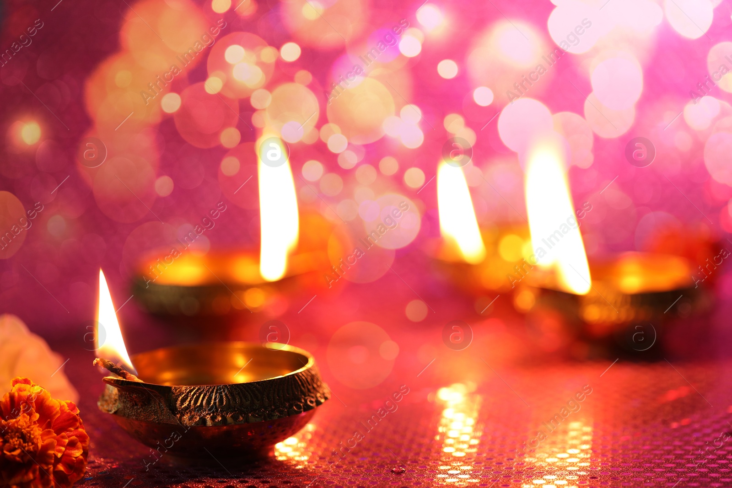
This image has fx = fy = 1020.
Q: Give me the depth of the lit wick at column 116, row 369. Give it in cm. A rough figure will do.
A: About 26 centimeters from the camera.
